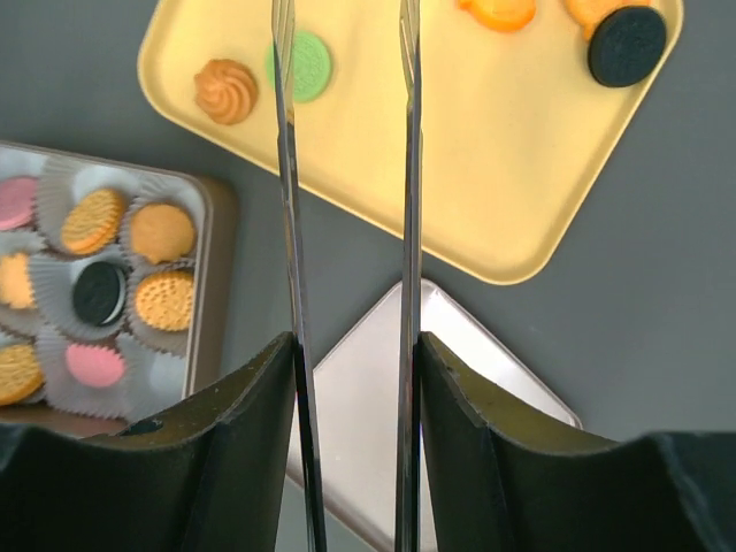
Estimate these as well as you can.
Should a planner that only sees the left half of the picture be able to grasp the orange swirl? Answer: yes
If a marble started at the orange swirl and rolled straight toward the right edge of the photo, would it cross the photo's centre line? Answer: yes
